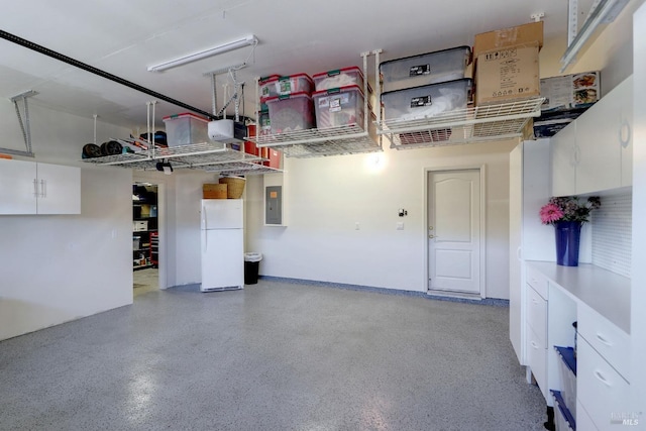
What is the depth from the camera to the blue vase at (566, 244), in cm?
221.7
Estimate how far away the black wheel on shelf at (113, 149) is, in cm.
357.4
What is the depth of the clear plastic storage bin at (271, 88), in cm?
257.0
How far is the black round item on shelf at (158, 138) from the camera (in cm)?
369.0
